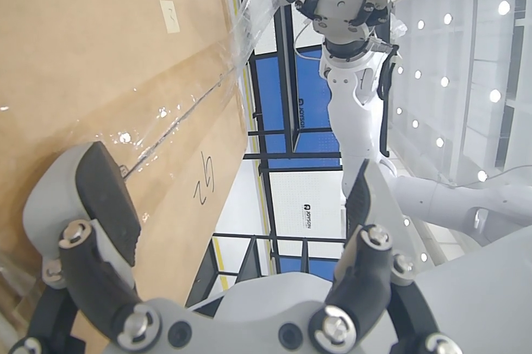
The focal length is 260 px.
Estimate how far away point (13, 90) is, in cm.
8.1
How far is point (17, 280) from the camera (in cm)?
8.0
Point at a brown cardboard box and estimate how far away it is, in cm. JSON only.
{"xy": [58, 24], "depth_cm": 9.7}
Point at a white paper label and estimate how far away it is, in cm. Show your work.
Position in the image: (167, 6)
Opposite edges: (166, 1), (174, 32)
Size in pixels = √((174 - 166)² + (32 - 1)²) = 32 px
Real size ≈ 2.0 cm
Depth = focal length · real size / size in pixels = 260 · 2.0 / 32 = 16.2 cm
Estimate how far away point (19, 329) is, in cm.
8.3
